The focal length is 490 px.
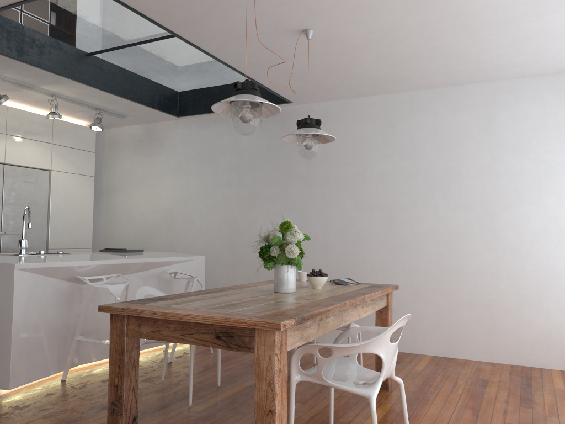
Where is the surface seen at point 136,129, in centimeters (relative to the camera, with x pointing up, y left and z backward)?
(107, 189, -633)

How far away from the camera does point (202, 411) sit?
300 cm

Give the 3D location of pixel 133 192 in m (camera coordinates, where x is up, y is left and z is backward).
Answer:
(0.25, 1.92, -6.28)

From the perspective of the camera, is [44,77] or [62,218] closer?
[44,77]

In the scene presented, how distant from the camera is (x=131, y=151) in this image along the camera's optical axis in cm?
634

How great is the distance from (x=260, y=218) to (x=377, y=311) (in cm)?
222

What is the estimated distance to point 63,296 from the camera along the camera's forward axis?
3656 mm

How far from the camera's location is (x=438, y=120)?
15.1 ft

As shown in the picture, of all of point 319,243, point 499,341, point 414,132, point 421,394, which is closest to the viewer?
point 421,394

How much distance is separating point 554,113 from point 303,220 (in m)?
2.51

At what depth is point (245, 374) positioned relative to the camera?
383 cm

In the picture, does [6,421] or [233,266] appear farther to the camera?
[233,266]

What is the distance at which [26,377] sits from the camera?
3.31 meters

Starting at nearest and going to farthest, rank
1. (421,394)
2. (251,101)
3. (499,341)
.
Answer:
(251,101) → (421,394) → (499,341)

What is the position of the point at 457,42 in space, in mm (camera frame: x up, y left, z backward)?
(1238, -1279, -3571)

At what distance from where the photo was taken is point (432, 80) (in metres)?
4.44

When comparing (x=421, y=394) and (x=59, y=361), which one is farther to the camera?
(x=59, y=361)

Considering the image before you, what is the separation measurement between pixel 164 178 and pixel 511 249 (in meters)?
3.96

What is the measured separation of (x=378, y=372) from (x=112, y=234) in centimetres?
480

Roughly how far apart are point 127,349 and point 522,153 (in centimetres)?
364

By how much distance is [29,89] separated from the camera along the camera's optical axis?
15.6 ft

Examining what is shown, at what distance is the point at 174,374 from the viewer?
12.4 ft

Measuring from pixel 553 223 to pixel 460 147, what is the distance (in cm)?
101
